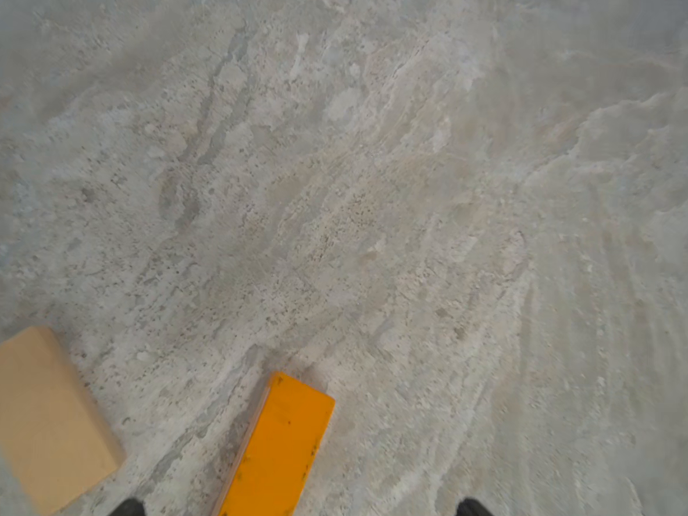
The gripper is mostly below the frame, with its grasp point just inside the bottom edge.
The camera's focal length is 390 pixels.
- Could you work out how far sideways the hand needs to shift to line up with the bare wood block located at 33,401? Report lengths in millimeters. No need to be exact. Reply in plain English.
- It comes to 96mm left.
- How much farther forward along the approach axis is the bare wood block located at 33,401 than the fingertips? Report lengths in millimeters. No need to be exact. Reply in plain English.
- That'd be 46mm.
